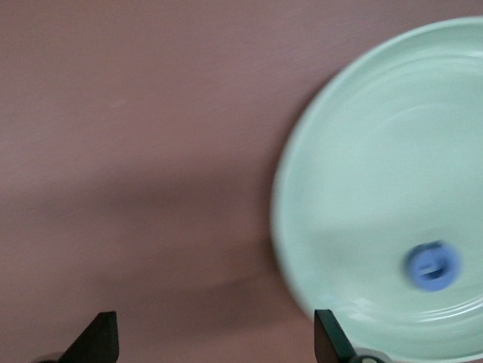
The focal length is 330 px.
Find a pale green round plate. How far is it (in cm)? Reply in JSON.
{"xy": [395, 165], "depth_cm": 20.1}
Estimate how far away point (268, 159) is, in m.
0.205
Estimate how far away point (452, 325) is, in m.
0.214
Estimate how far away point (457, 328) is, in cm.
21.3
